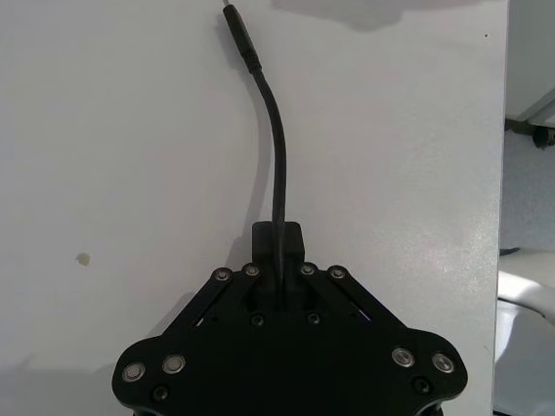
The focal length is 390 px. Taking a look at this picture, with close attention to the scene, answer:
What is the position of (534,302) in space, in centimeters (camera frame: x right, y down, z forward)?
(39.3, 14.4, 59.4)

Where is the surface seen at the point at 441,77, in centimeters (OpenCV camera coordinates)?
(8.8, -7.0, 20.8)

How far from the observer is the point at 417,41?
213mm

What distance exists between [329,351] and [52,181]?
15.5 cm

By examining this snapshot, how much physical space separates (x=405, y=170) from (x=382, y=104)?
0.121 ft

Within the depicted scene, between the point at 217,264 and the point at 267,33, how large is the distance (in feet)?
0.413

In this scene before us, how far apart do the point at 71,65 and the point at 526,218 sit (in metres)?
1.259

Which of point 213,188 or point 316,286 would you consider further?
point 213,188

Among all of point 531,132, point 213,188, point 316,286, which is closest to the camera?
point 316,286

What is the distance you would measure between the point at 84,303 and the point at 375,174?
5.85 inches

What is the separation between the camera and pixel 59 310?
16.7 centimetres

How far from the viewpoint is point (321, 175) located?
188mm

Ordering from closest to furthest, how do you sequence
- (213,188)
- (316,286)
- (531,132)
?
(316,286) → (213,188) → (531,132)

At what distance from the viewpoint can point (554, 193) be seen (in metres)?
1.159

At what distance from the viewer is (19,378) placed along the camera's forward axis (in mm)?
157

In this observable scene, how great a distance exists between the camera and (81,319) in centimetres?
16.6

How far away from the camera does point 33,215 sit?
17.9cm

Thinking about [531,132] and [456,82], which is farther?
[531,132]

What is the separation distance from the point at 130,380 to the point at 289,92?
15.2 centimetres

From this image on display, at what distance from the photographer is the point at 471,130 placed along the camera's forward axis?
201mm

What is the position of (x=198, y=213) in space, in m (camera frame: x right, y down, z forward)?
(-0.037, 0.003, 0.181)

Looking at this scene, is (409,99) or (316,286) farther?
(409,99)

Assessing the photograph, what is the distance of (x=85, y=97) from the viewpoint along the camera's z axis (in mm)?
192
